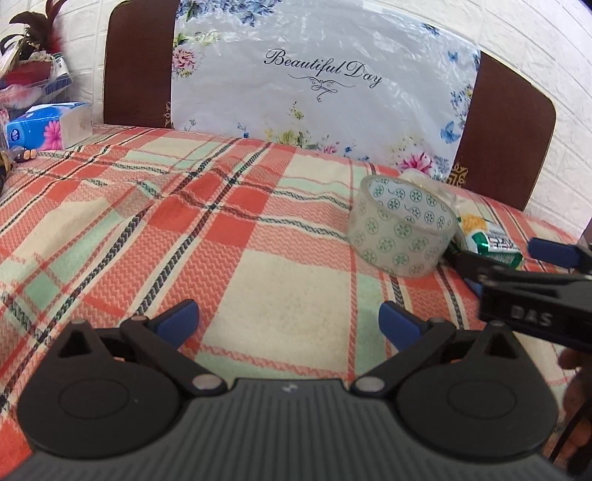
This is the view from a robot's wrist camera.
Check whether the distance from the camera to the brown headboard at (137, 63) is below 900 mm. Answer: Yes.
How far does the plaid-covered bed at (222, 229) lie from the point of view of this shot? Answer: Measured from the camera, the plaid-covered bed at (222, 229) is 207 mm away.
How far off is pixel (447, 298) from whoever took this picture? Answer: In camera coordinates, pixel (447, 298) has a depth of 182 mm.
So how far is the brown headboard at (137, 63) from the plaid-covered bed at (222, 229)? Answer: Taking depth into account, the brown headboard at (137, 63) and the plaid-covered bed at (222, 229) are 392 mm apart.
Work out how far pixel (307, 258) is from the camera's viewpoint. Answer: The z-distance from the camera to pixel (307, 258) is 197 mm.
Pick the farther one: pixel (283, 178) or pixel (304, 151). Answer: Ranking pixel (283, 178) and pixel (304, 151) by depth, the farther comes out as pixel (304, 151).
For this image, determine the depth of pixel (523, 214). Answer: From the viewpoint of this photo, pixel (523, 214) is 365 mm away.
